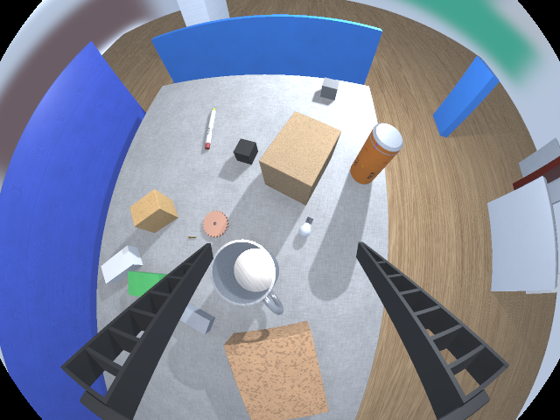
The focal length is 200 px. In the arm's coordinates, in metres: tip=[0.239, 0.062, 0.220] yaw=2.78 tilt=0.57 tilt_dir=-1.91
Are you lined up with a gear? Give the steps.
Gear: pixel (219, 226)
Where the gripper would land: (286, 259)
Offset right in the image ~ -0.122 m
Offset up in the image ~ 0.057 m
Image right, in the arm's axes = (cos(yaw), sin(yaw)) = (cos(2.78), sin(2.78)) = (-0.935, 0.354)
Image up, in the arm's axes = (-sin(yaw), cos(yaw)) = (-0.354, -0.935)
Move = offset right * image right + offset up * image up = -0.122 * (-0.935, 0.354) + 0.057 * (-0.354, -0.935) = (0.094, -0.096) m
New position = tip + move = (0.239, 0.062) + (0.094, -0.096) = (0.333, -0.034) m
Length of the move = sqrt(0.094**2 + (-0.096)**2) = 0.134 m
Lined up (within 0.02 m)? 0.134 >= 0.02, so no
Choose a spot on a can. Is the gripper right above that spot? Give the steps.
Can: pixel (376, 153)
Where the gripper would land: (286, 259)
Offset right in the image ~ 0.139 m
Offset up in the image ~ 0.144 m
Image right, in the arm's axes = (cos(yaw), sin(yaw)) = (cos(2.78), sin(2.78)) = (-0.935, 0.354)
Image up, in the arm's axes = (-sin(yaw), cos(yaw)) = (-0.354, -0.935)
Move = offset right * image right + offset up * image up = 0.139 * (-0.935, 0.354) + 0.144 * (-0.354, -0.935) = (-0.181, -0.085) m
New position = tip + move = (0.239, 0.062) + (-0.181, -0.085) = (0.058, -0.023) m
Length of the move = sqrt((-0.181)**2 + (-0.085)**2) = 0.200 m
Lined up (within 0.02 m)? 0.200 >= 0.02, so no
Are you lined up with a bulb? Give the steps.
Bulb: pixel (306, 227)
Where the gripper would land: (286, 259)
Offset right in the image ~ 0.035 m
Offset up in the image ~ 0.051 m
Image right, in the arm's axes = (cos(yaw), sin(yaw)) = (cos(2.78), sin(2.78)) = (-0.935, 0.354)
Image up, in the arm's axes = (-sin(yaw), cos(yaw)) = (-0.354, -0.935)
Move = offset right * image right + offset up * image up = 0.035 * (-0.935, 0.354) + 0.051 * (-0.354, -0.935) = (-0.051, -0.035) m
New position = tip + move = (0.239, 0.062) + (-0.051, -0.035) = (0.188, 0.027) m
Length of the move = sqrt((-0.051)**2 + (-0.035)**2) = 0.062 m
Lined up (within 0.02 m)? 0.062 >= 0.02, so no
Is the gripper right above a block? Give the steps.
Block: pixel (198, 318)
Where the gripper would land: (286, 259)
Offset right in the image ~ -0.152 m
Offset up in the image ~ -0.113 m
Image right, in the arm's axes = (cos(yaw), sin(yaw)) = (cos(2.78), sin(2.78)) = (-0.935, 0.354)
Image up, in the arm's axes = (-sin(yaw), cos(yaw)) = (-0.354, -0.935)
Move = offset right * image right + offset up * image up = -0.152 * (-0.935, 0.354) + (-0.113) * (-0.354, -0.935) = (0.182, 0.052) m
New position = tip + move = (0.239, 0.062) + (0.182, 0.052) = (0.421, 0.114) m
Length of the move = sqrt(0.182**2 + 0.052**2) = 0.189 m
Lined up (within 0.02 m)? 0.189 >= 0.02, so no
